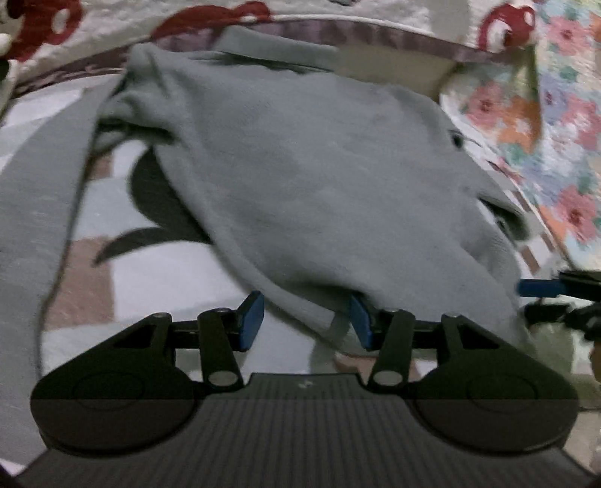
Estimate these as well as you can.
Q: Depth reading at the patterned bedsheet @ (x=158, y=289)? Answer in cm.
A: 15.9
Q: What's the range from the camera to pixel (x=129, y=185)? Answer in cm.
A: 19.2
Q: What is the distance between the camera and pixel (x=258, y=257)? Answer in cm.
A: 16.9
Q: For this image, is the camera closer to pixel (x=189, y=366) or not, when compared with pixel (x=286, y=475)? Return a boolean.
A: false
Q: what is distance of pixel (x=181, y=442) to the camera
Answer in cm.
A: 3.9
Q: I'd like the distance from the camera to pixel (x=112, y=302). Answer in cm.
A: 14.2
Q: Length of the straight line joining pixel (x=258, y=257) and the patterned bedsheet @ (x=158, y=289)? Answer in cm.
A: 6.8
Q: need distance pixel (x=112, y=302) to pixel (x=176, y=442)
Answer in cm.
A: 14.2
